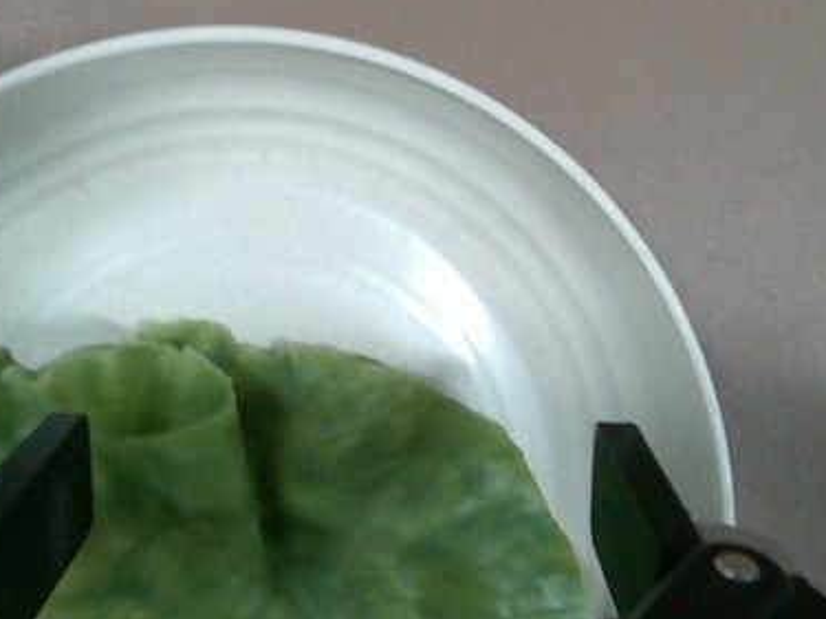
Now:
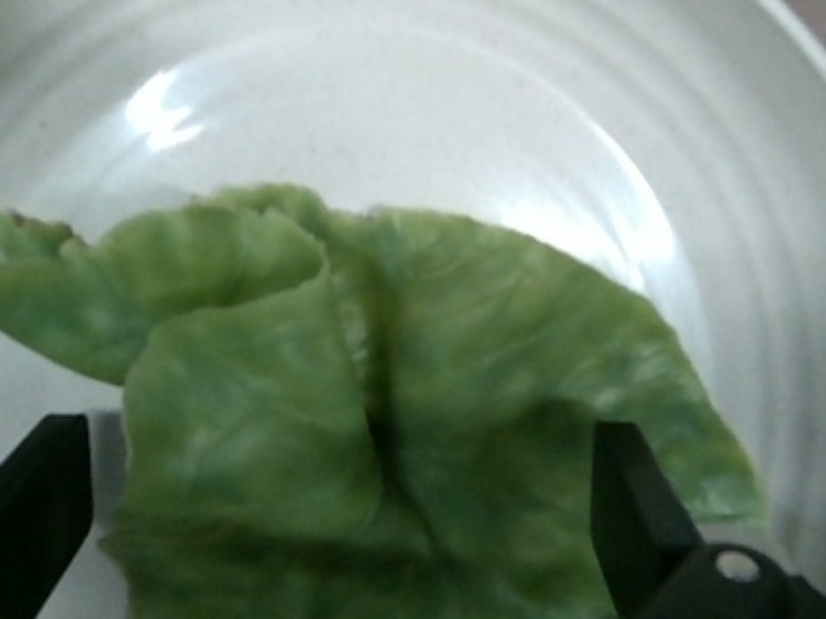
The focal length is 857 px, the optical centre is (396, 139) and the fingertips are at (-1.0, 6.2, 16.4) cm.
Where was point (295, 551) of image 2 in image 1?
out of view
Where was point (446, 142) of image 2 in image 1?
[338, 287]
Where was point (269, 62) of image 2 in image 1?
[192, 213]
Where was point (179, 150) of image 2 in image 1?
[109, 285]
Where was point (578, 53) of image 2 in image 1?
[451, 217]
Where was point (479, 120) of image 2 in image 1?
[367, 268]
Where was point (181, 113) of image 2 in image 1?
[113, 253]
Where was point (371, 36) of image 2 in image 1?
[281, 195]
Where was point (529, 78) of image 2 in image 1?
[411, 235]
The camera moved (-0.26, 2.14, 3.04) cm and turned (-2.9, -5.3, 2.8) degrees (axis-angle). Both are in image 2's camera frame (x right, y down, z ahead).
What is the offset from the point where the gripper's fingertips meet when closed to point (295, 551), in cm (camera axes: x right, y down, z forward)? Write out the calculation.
Match in image 1: out of view, so can't triangulate
Depth by eye: about 13.3 cm
Right of the camera = (x - centre x) * depth / focal length = (295 - 396) * 13.3 / 857 = -1.6 cm
Down from the camera = (y - centre y) * depth / focal length = (551 - 139) * 13.3 / 857 = 6.4 cm
Offset = (right, down, depth) - fingertips = (-1.6, 6.4, 13.3) - (-1.0, 6.2, 16.4) = (-0.6, 0.2, -3.1) cm
Between the fingers? maybe
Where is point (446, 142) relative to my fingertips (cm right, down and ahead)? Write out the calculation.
Match in image 1: (338, 287)
Lens distortion: small
Corrected for the turn = (338, 287) rotated by (2.9, 5.3, -2.8) degrees = (424, 243)
Disparity in y = 243 - 142 = 101 px
Pixels from centre = 243 - 139 = 104 px
Depth = (focal length * move down - pixels from centre * move ahead) / disparity = (857 * 2.14 - 104 * 3.04) / 101 = (1833.98 - 316.16) / 101 = 1517.82 / 101 = 15.0 cm
Right of the camera = (x - centre x) * depth / focal length = (446 - 396) * 15.0 / 857 = 0.9 cm
Down from the camera = (y - centre y) * depth / focal length = (142 - 139) * 15.0 / 857 = 0.1 cm
Offset = (right, down, depth) - fingertips = (0.9, 0.1, 15.0) - (-1.0, 6.2, 16.4) = (1.9, -6.1, -1.4) cm
Between the fingers? no
